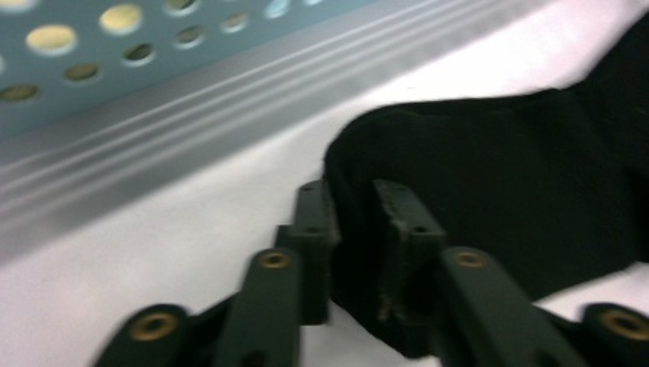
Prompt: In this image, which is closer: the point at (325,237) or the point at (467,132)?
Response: The point at (325,237).

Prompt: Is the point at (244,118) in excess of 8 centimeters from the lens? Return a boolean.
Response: True

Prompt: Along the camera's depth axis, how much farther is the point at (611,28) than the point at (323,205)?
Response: About 8.9 centimeters.

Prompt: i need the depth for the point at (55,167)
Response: About 9.8 centimeters.

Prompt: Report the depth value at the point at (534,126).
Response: About 14.6 centimeters.

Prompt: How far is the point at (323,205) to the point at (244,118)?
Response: About 4.9 centimeters.

